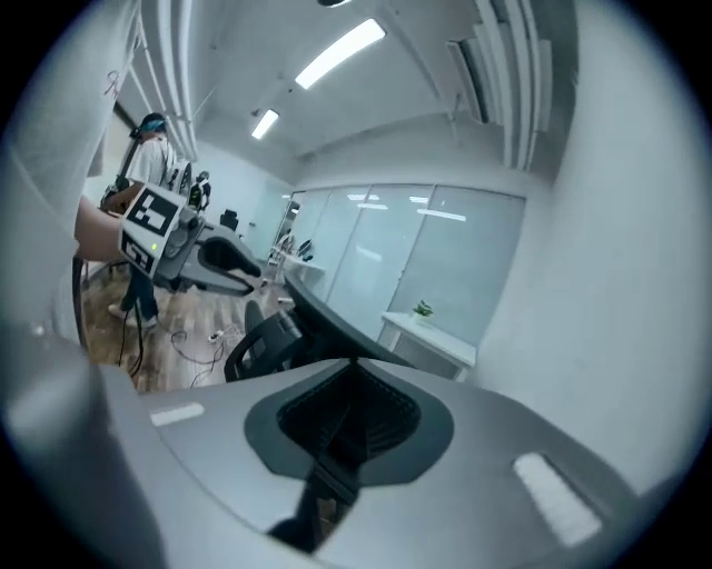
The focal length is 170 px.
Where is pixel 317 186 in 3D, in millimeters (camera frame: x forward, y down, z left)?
(3850, -2363, 1050)

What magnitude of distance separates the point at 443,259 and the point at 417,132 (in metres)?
2.349

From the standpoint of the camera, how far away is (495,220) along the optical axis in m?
1.572

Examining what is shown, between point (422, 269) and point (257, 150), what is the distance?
5.188 meters

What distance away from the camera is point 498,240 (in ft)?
5.047

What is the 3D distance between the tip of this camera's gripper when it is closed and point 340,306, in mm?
2766

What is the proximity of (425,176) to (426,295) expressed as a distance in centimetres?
173.7

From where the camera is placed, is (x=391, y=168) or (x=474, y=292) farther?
(x=391, y=168)

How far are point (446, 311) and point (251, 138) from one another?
592.3cm

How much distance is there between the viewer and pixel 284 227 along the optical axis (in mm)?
4495

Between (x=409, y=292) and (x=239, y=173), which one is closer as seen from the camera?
(x=409, y=292)

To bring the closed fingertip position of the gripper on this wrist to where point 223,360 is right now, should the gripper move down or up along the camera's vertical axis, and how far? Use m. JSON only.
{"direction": "down", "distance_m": 0.650}

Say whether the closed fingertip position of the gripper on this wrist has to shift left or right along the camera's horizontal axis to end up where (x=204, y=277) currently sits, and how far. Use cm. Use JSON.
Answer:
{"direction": "left", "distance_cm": 19.2}

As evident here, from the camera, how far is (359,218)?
286.2cm

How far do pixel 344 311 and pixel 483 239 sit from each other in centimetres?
224.2

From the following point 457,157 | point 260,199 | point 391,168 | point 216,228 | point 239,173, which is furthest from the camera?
point 260,199

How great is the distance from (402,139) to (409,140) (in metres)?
0.186

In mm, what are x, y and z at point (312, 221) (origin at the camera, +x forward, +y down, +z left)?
(3770, -1375, 1115)

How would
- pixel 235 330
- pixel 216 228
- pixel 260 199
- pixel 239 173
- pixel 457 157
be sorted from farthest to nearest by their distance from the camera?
pixel 260 199, pixel 239 173, pixel 457 157, pixel 235 330, pixel 216 228

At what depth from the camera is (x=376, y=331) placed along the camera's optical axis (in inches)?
92.63

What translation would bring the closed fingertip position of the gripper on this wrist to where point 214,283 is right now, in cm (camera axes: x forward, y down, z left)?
(7.2, -4.8, 18.1)

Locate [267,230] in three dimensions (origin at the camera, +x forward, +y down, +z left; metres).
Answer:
(4.614, -1.494, 2.775)

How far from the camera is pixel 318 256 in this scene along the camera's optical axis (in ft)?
11.167

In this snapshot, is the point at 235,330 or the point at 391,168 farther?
the point at 391,168

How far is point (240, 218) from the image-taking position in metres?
4.026

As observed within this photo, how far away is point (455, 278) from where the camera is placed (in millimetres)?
1815

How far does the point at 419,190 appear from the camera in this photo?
222.0 centimetres
